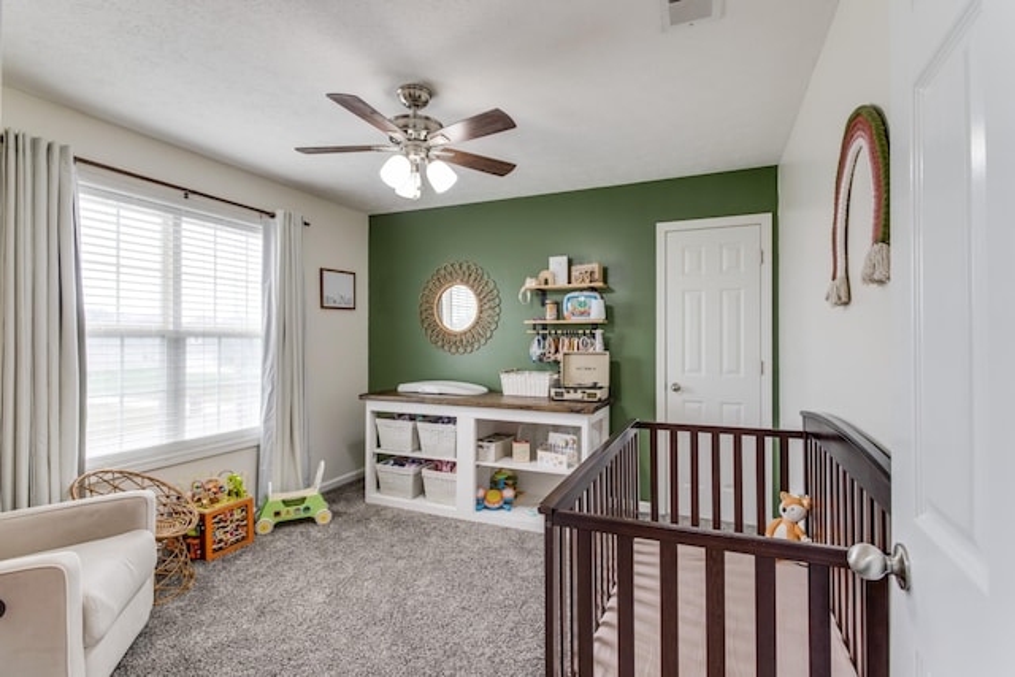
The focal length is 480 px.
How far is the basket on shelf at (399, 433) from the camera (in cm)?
364.1
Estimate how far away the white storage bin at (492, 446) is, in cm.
340.8
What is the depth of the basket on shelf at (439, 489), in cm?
348.8
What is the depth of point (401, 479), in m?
3.621
